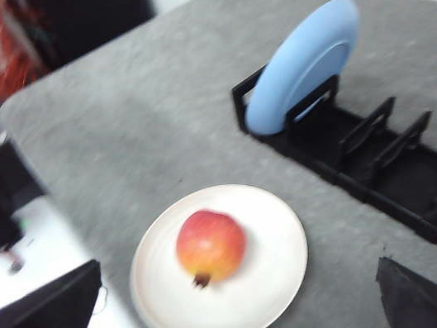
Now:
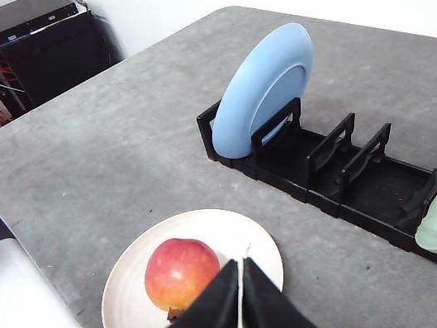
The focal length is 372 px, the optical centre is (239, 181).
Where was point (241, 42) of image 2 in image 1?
[279, 4]
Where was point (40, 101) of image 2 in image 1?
[74, 53]
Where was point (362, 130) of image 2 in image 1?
[399, 113]
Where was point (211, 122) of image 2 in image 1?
[245, 95]
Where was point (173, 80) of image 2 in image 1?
[207, 43]
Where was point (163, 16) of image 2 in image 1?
out of view
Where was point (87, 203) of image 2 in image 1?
[120, 167]
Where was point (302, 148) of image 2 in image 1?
[336, 127]
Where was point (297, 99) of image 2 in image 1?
[336, 76]
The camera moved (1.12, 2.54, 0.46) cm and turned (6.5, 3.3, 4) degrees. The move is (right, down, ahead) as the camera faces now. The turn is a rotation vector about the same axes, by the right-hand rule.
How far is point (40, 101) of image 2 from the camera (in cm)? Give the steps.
Match in image 1: (74, 53)
Lens distortion: small
With the camera's turn undone = (74, 53) rotated by (-6.5, -3.3, -4) degrees = (46, 108)
Disparity in y = 108 - 101 = 7 px, too small to triangulate
Depth by eye ~ 162.6 cm
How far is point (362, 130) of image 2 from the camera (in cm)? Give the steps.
Match in image 1: (399, 113)
Lens distortion: small
With the camera's turn undone = (399, 113) rotated by (-6.5, -3.3, -4) degrees = (369, 147)
Disparity in y = 147 - 130 = 17 px
Pixels from centre = 147 - 181 = -34 px
Depth = (focal length * move down - pixels from centre * move ahead) / disparity = (372 * 2.54 - (-34) * 0.46) / 17 = (944.88 - (-15.64)) / 17 = 960.52 / 17 = 56.5 cm
